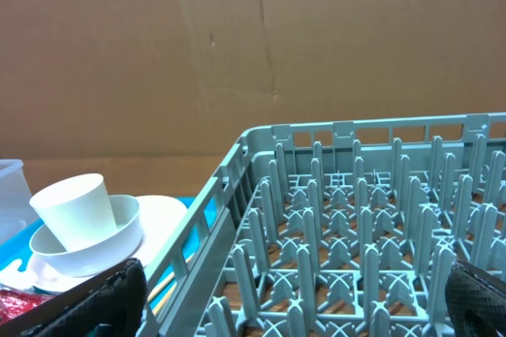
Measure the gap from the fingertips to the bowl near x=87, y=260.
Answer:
approx 342 mm
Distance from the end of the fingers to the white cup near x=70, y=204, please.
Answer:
roughly 355 mm
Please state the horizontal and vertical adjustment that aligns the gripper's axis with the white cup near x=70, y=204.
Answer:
It's 251 mm left and 117 mm down in the gripper's frame.
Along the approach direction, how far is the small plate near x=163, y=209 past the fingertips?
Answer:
Something like 306 mm.
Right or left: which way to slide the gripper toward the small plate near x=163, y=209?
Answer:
It's left for the small plate near x=163, y=209.
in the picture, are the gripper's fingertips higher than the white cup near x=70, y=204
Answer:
No.
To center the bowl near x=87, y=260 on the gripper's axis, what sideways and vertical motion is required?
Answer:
The alignment correction needed for the bowl near x=87, y=260 in gripper coordinates is 227 mm left and 169 mm down.
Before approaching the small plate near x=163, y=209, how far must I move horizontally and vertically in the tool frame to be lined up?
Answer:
Shift 190 mm left and 178 mm down.
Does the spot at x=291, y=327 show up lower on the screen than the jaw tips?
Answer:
Yes.
